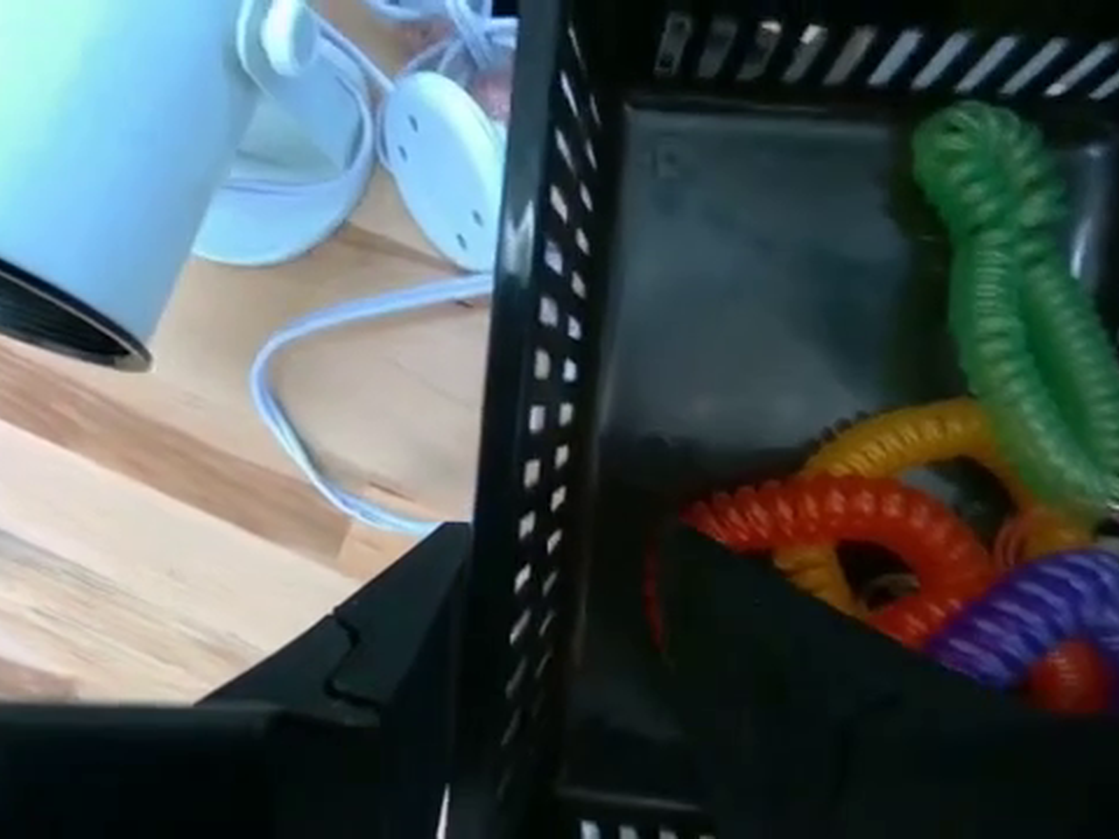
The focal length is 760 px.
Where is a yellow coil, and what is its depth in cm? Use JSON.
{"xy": [908, 439], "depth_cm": 12.7}
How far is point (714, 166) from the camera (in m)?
0.141
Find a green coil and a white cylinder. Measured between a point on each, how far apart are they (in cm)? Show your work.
Green coil: pixel (975, 152), depth ≈ 12.7 cm
White cylinder: pixel (22, 124), depth ≈ 14.7 cm
Gap in the image plane ≈ 17.4 cm
Depth gap = 14.7 − 12.7 = 2.0 cm
Straight-line distance = √(gap in the image plane² + depth gap²) = √(17.4² + 2.0²) = 17.5 cm
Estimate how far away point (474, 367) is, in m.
0.300
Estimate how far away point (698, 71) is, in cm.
13.1
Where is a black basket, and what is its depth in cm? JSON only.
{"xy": [716, 313], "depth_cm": 14.2}
